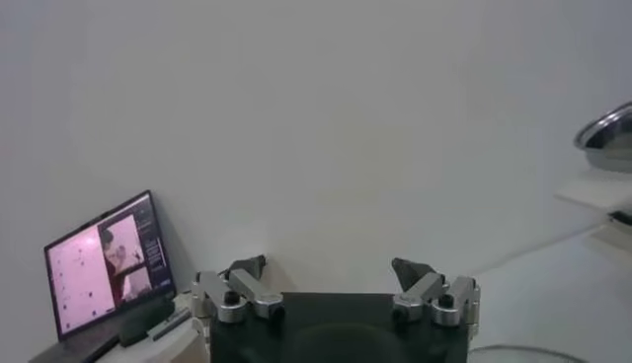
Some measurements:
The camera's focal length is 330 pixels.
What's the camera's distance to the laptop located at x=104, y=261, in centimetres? Estimated at 71.6 centimetres.
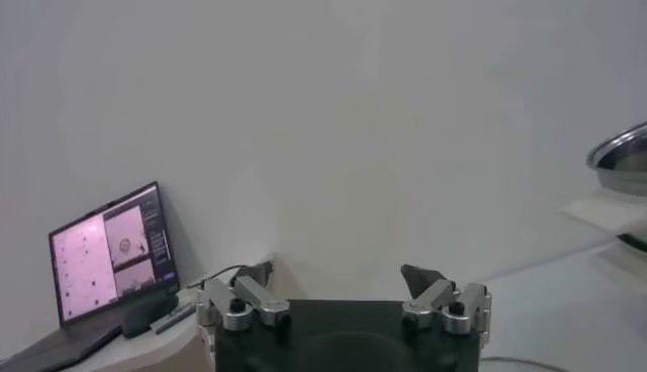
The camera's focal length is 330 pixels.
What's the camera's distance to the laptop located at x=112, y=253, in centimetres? Estimated at 72.4 centimetres.
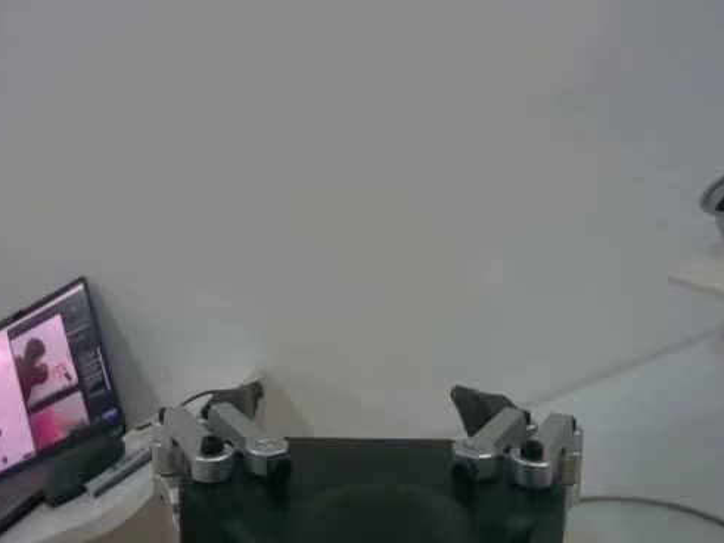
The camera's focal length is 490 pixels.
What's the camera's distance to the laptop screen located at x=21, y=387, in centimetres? Estimated at 69.3 centimetres.
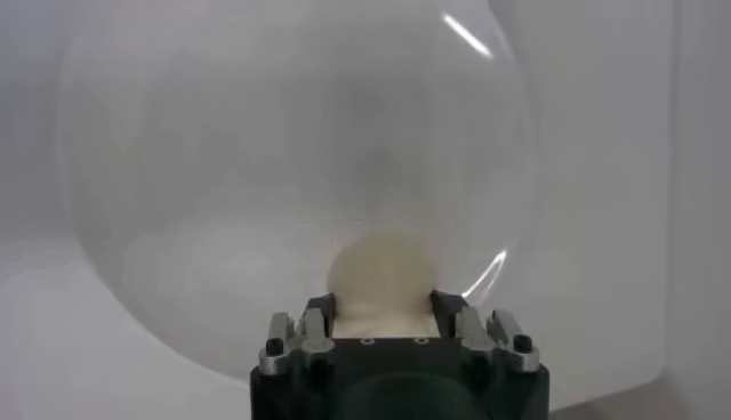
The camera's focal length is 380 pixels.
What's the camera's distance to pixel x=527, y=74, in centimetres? Estimated at 28.7 centimetres.
